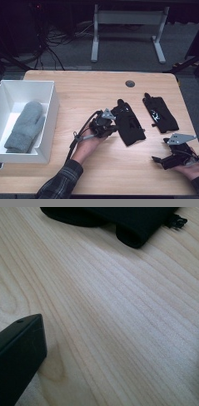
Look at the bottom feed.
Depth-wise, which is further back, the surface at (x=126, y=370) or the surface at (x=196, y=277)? surface at (x=196, y=277)
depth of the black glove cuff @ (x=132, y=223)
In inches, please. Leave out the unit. 5
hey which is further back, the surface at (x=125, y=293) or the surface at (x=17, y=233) surface at (x=17, y=233)
